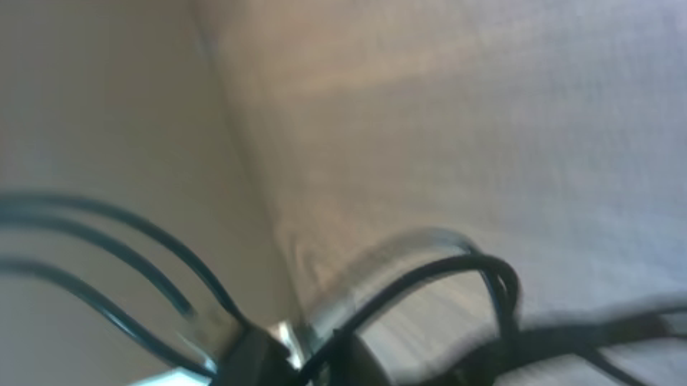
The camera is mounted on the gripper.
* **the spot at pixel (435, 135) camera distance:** 26.0 centimeters
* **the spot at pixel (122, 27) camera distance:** 70.5 centimeters
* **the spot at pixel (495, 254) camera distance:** 25.4 centimeters
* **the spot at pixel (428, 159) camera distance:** 27.7 centimeters
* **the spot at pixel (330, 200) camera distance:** 46.9 centimeters
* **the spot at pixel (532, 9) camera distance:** 17.3 centimeters
